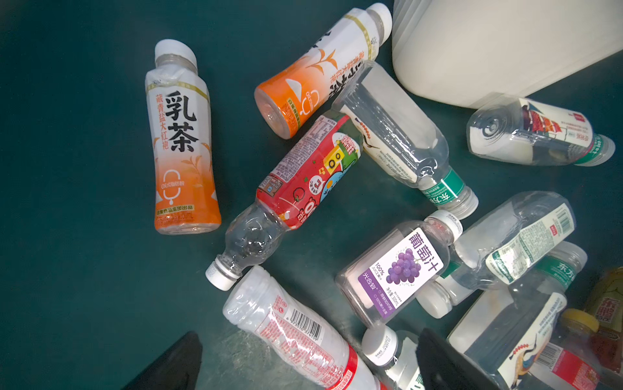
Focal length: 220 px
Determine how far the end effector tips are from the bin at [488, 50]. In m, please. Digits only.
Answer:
0.299
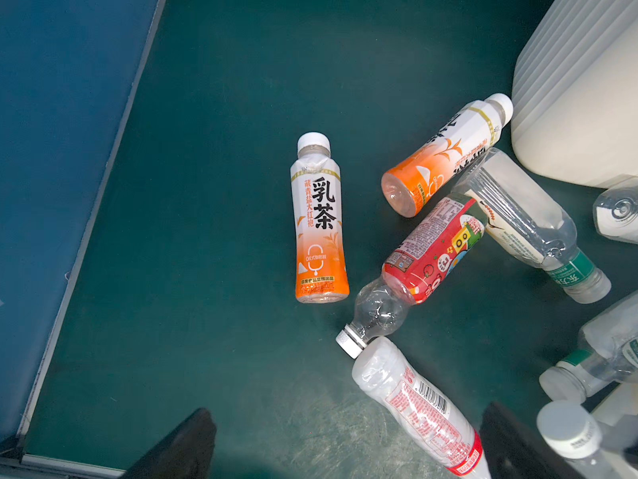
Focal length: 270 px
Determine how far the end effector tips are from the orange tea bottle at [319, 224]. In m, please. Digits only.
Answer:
0.217
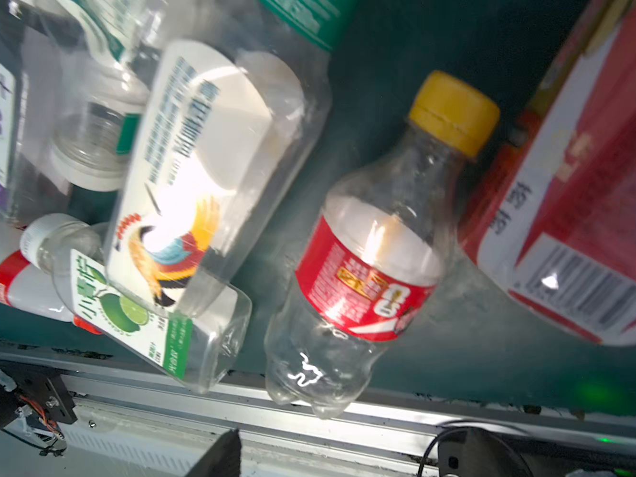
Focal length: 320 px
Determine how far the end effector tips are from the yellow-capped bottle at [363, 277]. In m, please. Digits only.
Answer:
0.054
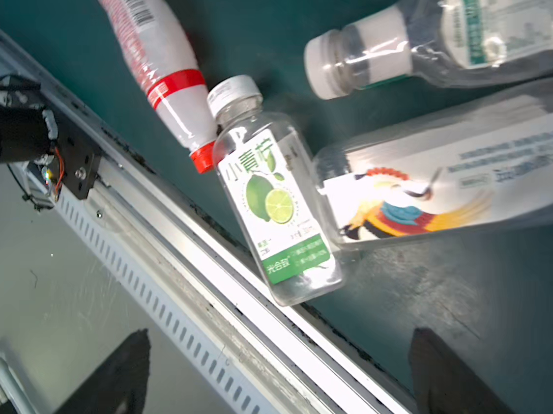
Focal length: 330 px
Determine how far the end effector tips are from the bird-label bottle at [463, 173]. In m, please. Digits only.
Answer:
0.116
